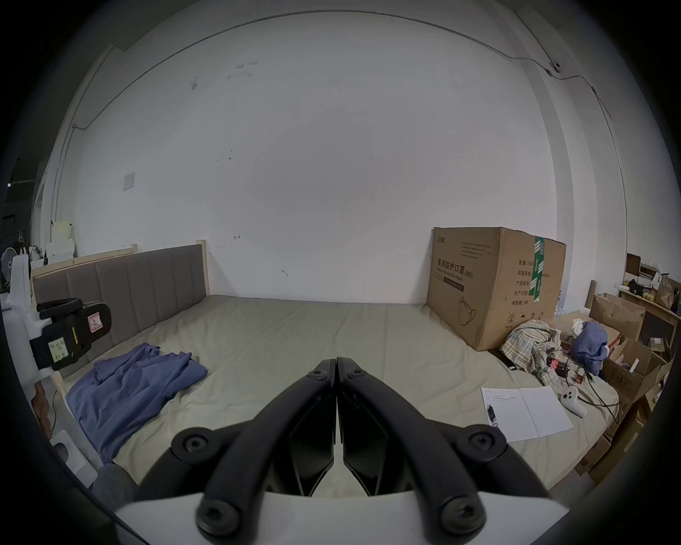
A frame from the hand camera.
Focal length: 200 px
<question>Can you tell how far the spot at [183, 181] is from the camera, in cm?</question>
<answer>110.4 centimeters.</answer>
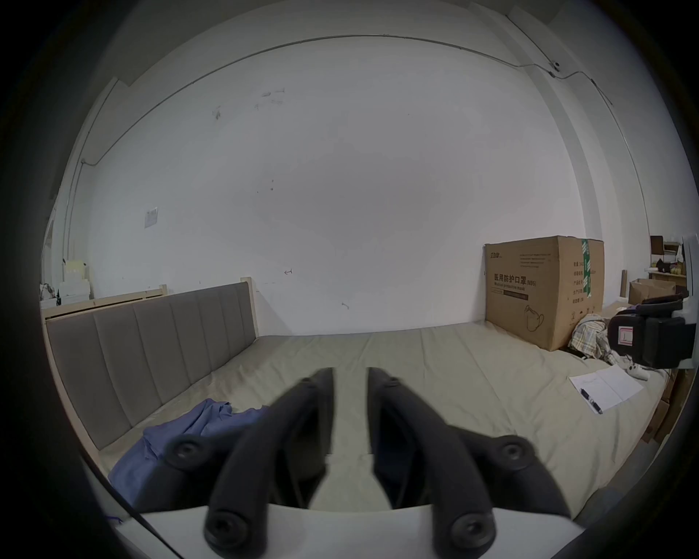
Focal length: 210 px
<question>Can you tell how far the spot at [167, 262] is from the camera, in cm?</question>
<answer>126.0 centimeters.</answer>
